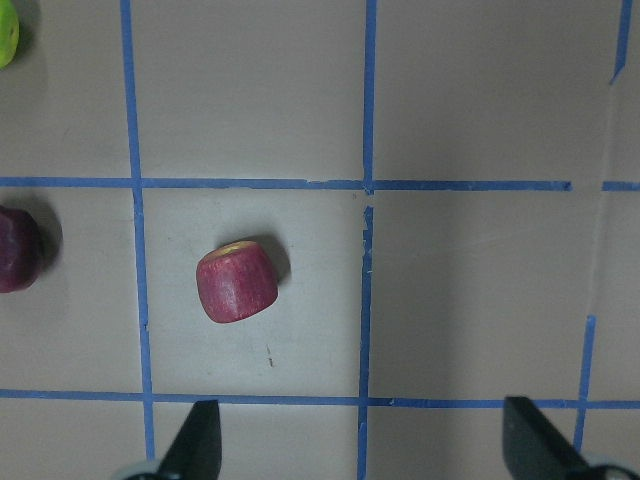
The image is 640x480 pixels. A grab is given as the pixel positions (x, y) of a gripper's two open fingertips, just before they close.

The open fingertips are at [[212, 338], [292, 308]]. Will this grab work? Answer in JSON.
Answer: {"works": false, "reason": "slips"}

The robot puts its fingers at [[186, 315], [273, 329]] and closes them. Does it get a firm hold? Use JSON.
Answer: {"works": false, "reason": "slips"}

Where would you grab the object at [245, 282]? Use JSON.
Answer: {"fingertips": [[195, 290], [280, 267]]}

